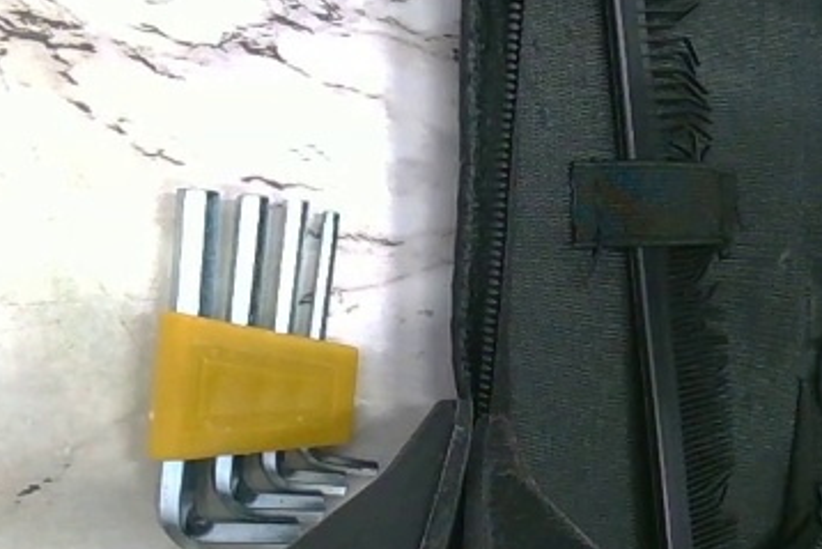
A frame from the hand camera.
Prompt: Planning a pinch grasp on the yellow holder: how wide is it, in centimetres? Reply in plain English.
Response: Looks like 2.0 cm.

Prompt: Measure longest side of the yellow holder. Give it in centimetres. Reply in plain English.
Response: It measures roughly 3.3 cm.

